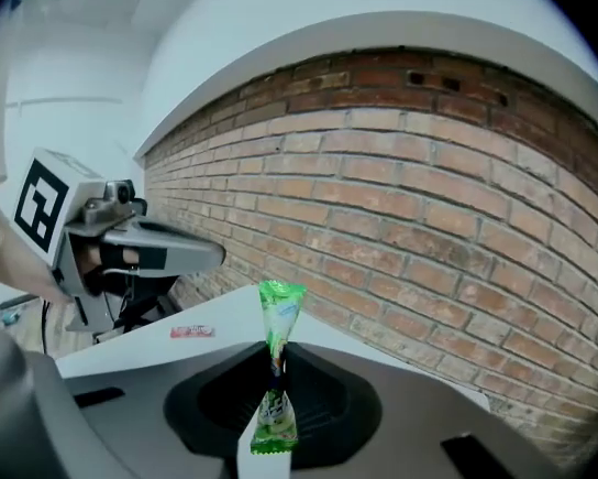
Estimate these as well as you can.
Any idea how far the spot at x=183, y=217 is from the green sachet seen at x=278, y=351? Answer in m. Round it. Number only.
1.02

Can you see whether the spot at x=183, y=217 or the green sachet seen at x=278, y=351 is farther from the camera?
spot at x=183, y=217

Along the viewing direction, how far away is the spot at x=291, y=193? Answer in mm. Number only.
448

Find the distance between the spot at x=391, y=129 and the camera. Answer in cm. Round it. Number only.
31

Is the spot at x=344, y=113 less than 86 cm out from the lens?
yes

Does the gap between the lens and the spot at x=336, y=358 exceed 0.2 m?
no

